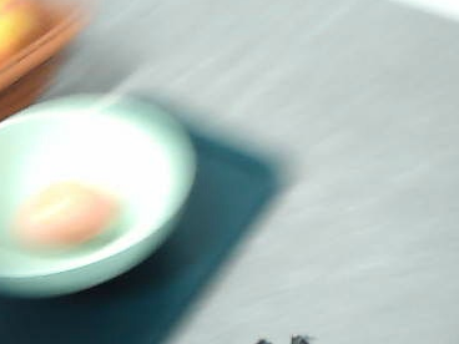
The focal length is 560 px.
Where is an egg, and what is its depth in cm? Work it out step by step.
Position in the image: (67, 212)
Opposite edges: (16, 213), (116, 213)
Size in pixels = 116 - 16 = 100 px
Actual size ≈ 6.2 cm
Depth = focal length · actual size / size in pixels = 560 · 6.2 / 100 = 34.7 cm
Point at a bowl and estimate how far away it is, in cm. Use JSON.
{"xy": [121, 146], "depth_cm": 37.5}
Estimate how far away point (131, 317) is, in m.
0.349
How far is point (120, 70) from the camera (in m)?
0.519
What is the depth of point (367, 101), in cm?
52.5
